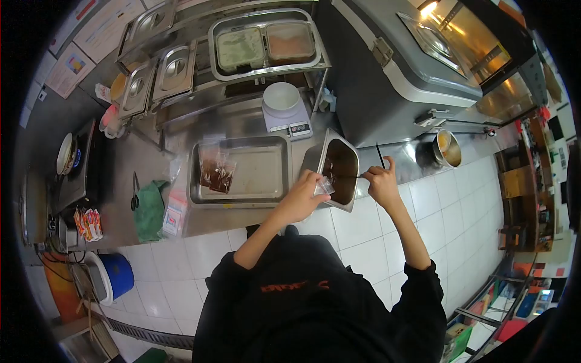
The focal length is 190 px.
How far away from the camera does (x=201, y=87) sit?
13.93 inches

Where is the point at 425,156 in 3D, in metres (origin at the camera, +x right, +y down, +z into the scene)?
(0.545, -0.132, 0.652)

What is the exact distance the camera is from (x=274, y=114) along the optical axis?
55.6 cm

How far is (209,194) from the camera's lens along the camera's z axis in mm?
524

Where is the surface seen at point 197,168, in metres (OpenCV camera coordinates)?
(-0.305, -0.057, 0.504)

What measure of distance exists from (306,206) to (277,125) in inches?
12.96

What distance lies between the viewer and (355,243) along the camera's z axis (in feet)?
4.473

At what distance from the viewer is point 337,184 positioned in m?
0.534

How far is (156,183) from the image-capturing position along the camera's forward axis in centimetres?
49.9

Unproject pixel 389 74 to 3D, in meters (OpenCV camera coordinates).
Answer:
(0.167, -0.205, 0.264)

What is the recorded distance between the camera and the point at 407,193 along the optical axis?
151.1cm

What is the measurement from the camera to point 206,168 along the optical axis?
1.683 ft

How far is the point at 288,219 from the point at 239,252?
0.121m

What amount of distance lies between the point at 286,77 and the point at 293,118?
180 millimetres

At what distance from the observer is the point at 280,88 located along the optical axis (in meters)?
0.516

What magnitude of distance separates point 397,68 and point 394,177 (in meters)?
0.238

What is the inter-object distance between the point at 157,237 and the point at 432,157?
1.115 meters
